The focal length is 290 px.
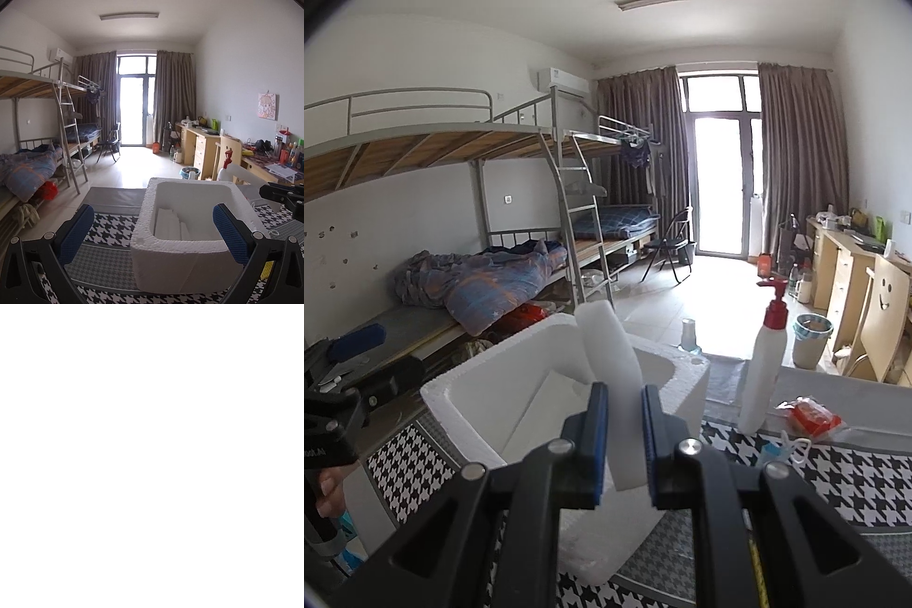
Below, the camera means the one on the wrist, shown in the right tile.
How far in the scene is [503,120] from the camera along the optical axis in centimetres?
198.1

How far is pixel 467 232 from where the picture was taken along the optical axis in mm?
2357

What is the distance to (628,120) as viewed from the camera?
11.196ft

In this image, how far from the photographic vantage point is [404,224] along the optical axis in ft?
5.844

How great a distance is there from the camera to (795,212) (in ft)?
9.259

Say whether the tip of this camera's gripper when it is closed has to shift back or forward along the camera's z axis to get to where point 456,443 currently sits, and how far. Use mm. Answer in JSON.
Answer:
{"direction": "forward", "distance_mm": 20}

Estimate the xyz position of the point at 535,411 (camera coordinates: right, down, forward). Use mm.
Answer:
(-76, 109, 273)

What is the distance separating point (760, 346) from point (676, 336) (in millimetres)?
1752

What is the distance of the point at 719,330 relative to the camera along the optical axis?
1.994m

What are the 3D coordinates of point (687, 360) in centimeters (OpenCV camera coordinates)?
(6.1, 4.4, 21.3)

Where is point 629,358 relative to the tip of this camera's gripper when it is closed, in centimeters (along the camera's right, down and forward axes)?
(0.1, -1.8, 0.0)

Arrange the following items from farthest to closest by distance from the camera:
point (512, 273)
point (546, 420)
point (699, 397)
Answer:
point (512, 273) → point (546, 420) → point (699, 397)

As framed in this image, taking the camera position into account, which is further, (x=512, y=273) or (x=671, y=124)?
(x=671, y=124)

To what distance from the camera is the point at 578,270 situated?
1937 millimetres

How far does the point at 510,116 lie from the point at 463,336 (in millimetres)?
2081

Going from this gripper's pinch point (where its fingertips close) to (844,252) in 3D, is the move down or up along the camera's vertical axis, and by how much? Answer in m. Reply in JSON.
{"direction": "up", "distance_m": 0.385}

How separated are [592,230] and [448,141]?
1.819m

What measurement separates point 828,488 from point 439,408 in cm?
39.7

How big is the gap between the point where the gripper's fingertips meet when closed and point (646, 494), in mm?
98

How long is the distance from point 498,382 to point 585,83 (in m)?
4.186

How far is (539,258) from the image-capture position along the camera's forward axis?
1.675m

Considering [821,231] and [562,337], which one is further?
[821,231]

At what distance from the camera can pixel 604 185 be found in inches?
155.89

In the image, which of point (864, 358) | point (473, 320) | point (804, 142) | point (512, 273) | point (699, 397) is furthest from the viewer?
point (804, 142)

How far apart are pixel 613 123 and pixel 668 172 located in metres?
1.167

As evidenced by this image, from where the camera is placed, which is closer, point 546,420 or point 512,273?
point 546,420

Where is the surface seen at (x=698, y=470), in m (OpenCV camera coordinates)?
(0.024, 0.045, 0.066)
